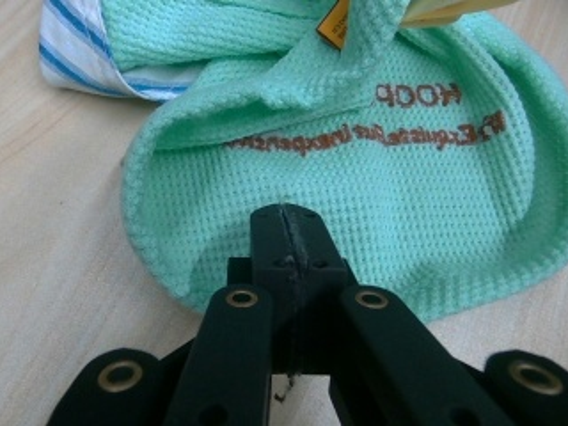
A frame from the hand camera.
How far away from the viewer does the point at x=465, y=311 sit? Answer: 0.119 meters
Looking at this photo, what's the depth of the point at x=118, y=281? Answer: 0.105 meters
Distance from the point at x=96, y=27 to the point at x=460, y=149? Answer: 0.124 meters
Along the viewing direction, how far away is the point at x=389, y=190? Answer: 0.126 meters
